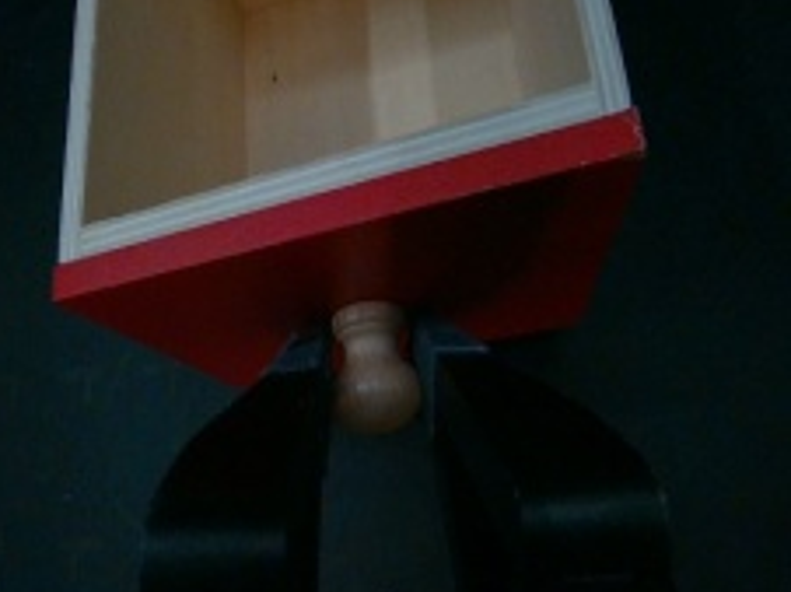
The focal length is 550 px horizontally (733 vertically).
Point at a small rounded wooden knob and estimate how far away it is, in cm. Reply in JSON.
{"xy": [372, 373], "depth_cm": 12.2}
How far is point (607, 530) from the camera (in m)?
0.071
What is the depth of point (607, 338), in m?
0.173
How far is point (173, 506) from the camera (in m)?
0.073
